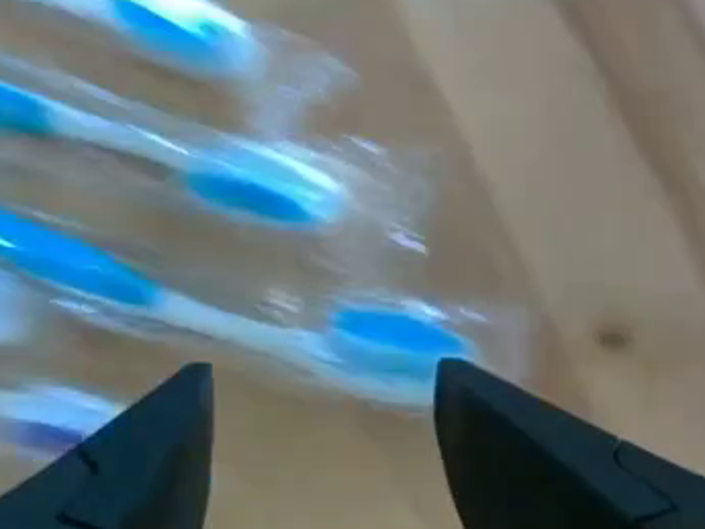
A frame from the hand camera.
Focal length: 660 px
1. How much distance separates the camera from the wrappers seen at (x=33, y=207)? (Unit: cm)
That's 14.1 cm.
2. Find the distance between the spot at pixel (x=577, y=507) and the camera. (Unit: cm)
About 7.0 cm.
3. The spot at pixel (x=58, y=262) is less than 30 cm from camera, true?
Yep.
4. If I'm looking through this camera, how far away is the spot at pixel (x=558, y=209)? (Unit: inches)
Estimated at 5.8 in.
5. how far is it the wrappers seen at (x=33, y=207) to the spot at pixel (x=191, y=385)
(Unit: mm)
The distance is about 76 mm.
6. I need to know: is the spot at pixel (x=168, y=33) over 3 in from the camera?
Yep.
